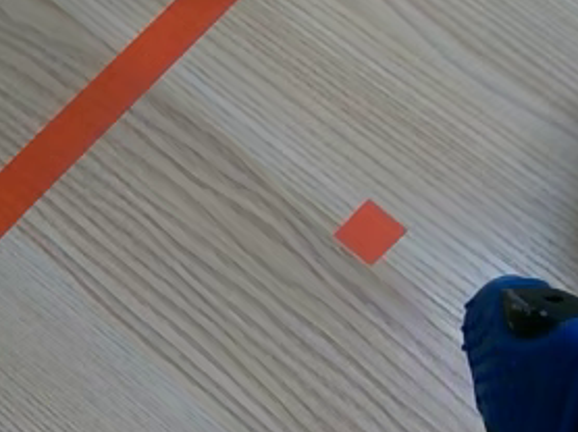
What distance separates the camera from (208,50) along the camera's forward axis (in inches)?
13.61

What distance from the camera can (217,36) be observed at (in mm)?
348

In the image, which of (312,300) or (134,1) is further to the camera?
(134,1)

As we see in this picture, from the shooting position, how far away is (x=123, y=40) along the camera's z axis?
13.66 inches

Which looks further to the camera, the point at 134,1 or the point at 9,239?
the point at 134,1

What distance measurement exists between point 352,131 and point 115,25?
0.361 ft

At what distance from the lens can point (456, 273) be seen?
31.1 centimetres

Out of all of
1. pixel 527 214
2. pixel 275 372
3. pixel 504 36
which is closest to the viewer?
pixel 275 372

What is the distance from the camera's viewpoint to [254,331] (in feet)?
0.995

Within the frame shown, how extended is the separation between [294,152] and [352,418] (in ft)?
0.353

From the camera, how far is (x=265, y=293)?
1.012ft

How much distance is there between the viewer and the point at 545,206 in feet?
1.053

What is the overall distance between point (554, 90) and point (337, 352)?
14.2cm

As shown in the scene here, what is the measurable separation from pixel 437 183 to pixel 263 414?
0.373 ft

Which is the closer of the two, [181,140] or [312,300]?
[312,300]

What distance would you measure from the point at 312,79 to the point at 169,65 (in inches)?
2.35

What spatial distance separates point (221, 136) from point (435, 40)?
0.325 ft

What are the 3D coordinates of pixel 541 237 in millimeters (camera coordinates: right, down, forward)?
(98, 9, 317)

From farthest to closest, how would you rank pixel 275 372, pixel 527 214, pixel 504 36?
pixel 504 36 → pixel 527 214 → pixel 275 372

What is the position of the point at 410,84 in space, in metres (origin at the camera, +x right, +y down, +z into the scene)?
(0.050, -0.054, 0.340)

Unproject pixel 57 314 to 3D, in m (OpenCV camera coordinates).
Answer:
(-0.087, 0.037, 0.305)

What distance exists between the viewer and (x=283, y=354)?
30.0 centimetres

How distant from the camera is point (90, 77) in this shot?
34.1cm
